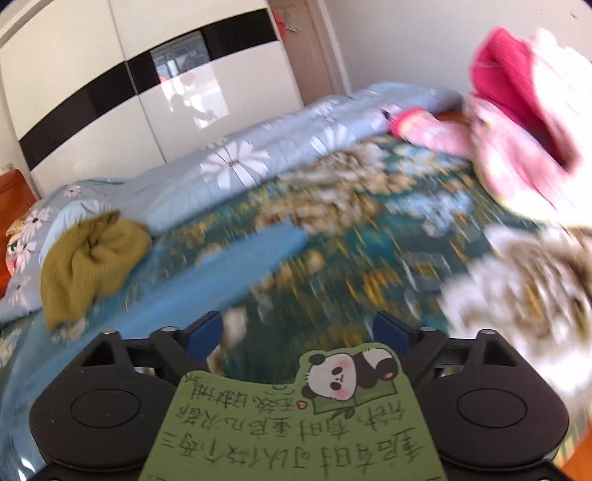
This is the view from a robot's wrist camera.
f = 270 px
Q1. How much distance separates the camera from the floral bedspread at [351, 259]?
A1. 13.2 in

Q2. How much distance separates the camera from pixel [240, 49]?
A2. 57.7 in

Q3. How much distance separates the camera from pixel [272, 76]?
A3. 64.3 in

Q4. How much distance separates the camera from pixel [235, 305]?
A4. 13.1 in

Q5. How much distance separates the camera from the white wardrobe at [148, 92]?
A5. 55.1 in

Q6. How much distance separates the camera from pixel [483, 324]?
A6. 8.0 in

